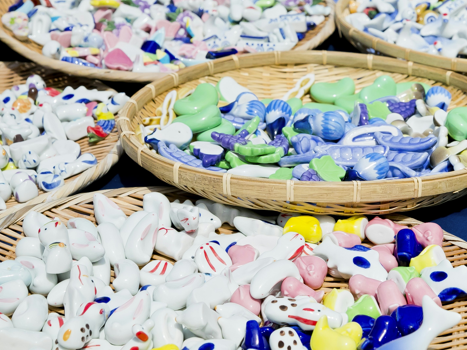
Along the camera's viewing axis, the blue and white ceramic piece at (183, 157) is 27 inches out.
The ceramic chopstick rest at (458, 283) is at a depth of 23 inches.
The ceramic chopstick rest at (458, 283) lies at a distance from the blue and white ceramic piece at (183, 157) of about 9 inches.
